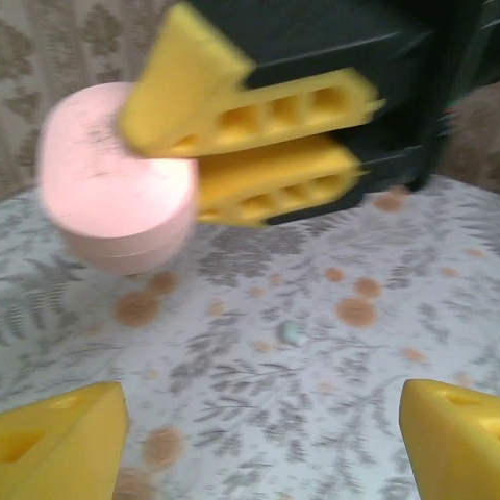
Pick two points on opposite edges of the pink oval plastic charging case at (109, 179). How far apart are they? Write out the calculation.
True span ≈ 5.3 cm
Edge pixels: (52, 110), (174, 256)
Apparent span = sqrt((174 - 52)^2 + (256 - 110)^2) = 190 px
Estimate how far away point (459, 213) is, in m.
0.561
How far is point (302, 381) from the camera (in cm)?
34.9
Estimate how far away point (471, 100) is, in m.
0.614
